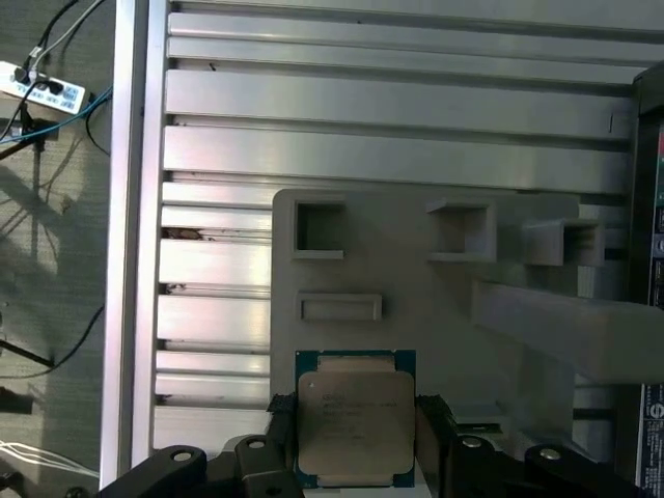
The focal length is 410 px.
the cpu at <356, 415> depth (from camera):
0.143 meters.
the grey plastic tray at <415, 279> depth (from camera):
0.286 meters.
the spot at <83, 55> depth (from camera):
1.095 meters.
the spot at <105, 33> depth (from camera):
1.097 meters.
